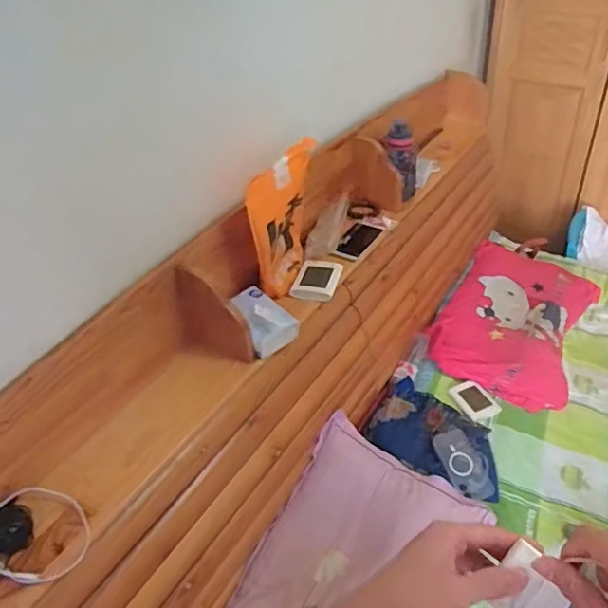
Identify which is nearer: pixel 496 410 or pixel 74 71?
pixel 74 71

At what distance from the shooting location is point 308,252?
1276 mm

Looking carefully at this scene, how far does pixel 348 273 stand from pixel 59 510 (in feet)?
2.40

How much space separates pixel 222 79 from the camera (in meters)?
1.02

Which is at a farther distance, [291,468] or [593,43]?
[593,43]

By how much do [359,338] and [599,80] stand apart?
1348 millimetres

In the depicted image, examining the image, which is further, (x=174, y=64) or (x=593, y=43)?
(x=593, y=43)

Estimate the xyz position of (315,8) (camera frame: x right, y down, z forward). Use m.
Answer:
(0.027, -0.638, 1.199)

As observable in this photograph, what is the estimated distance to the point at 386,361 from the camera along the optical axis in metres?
1.43

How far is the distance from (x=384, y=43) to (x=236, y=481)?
1.06 m

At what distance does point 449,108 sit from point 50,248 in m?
1.44

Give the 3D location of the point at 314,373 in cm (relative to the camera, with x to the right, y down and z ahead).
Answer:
(2.4, 14.8, 117.6)

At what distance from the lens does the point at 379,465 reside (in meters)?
1.19

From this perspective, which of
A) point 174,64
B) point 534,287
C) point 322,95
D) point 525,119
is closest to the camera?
point 174,64

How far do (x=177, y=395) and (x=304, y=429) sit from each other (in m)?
0.31

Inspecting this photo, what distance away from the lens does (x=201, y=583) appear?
960 millimetres

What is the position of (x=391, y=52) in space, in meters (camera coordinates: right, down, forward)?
(0.220, -0.627, 1.372)

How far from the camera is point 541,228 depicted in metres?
2.26

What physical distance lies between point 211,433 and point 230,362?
5.55 inches

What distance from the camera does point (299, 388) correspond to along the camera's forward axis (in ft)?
3.73

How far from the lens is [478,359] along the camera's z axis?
145.4 cm

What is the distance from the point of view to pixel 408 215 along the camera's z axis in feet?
4.74

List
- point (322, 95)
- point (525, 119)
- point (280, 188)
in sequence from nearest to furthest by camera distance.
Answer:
point (280, 188)
point (322, 95)
point (525, 119)
